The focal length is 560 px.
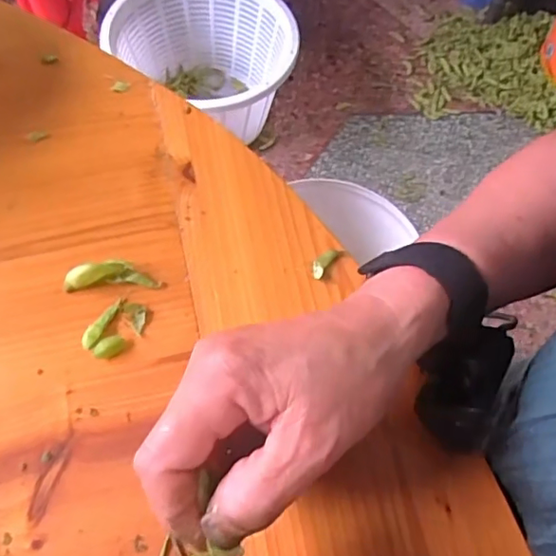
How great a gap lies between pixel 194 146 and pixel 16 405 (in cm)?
19.3

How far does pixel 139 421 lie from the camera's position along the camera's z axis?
11.57 inches

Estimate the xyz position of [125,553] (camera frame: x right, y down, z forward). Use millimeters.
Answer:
(-72, 131, 268)

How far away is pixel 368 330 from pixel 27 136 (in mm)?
274

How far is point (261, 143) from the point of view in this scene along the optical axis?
133.1 centimetres

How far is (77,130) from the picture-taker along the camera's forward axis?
1.250 feet

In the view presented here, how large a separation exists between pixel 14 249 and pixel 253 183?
0.152 meters

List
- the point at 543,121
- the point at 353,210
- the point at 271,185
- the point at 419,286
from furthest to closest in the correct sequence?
1. the point at 543,121
2. the point at 353,210
3. the point at 271,185
4. the point at 419,286

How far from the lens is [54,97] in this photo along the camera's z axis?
395mm

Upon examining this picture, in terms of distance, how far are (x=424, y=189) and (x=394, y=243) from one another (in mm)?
519

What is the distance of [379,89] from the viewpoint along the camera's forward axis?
1458 mm

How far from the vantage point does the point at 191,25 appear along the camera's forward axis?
4.349 ft

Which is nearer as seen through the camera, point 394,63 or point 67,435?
point 67,435

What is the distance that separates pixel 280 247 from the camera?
34.7 centimetres

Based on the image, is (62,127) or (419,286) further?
(62,127)

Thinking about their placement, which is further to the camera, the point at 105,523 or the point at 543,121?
the point at 543,121

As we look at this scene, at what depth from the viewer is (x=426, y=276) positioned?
0.257m

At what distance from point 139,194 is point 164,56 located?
111.5cm

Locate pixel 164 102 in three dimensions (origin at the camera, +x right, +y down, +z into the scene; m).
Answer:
(-0.079, -0.122, 0.395)

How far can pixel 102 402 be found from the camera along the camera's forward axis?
299 millimetres

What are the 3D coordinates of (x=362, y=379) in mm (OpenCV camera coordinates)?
(34, 40, 224)

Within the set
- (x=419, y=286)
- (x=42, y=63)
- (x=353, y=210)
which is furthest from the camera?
(x=353, y=210)
